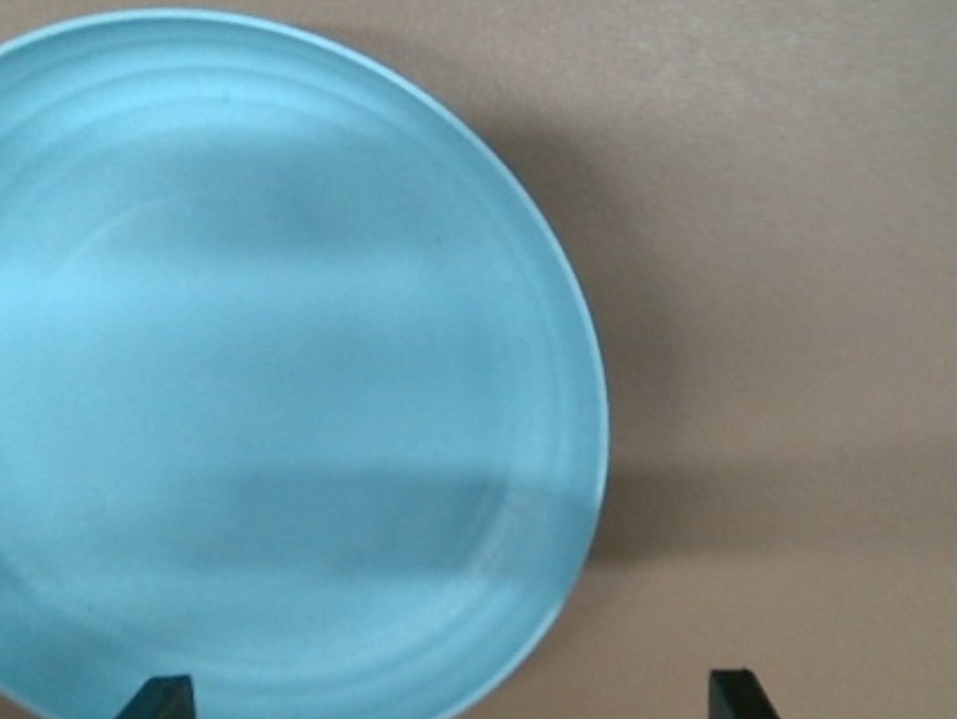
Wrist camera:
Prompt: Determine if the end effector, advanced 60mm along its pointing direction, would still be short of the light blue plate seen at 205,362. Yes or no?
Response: yes

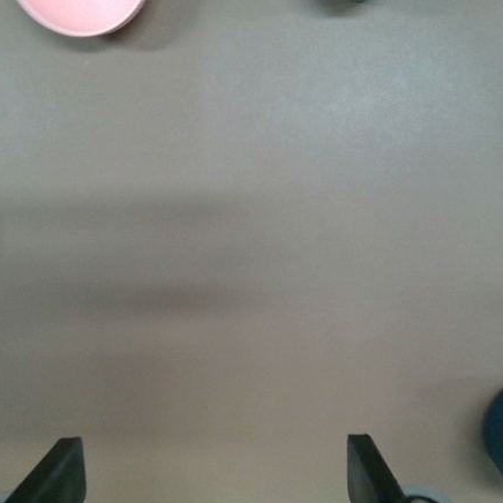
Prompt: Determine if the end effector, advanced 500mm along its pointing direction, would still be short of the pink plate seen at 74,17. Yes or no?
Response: no

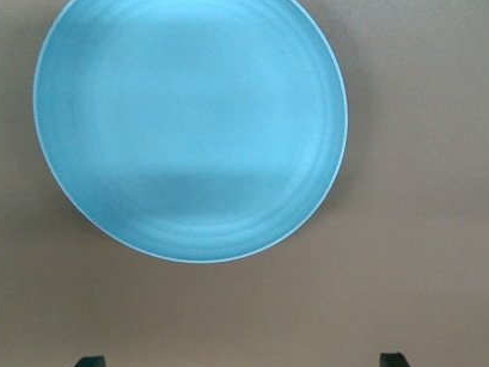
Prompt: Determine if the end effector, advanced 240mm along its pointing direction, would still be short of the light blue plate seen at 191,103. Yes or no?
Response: no

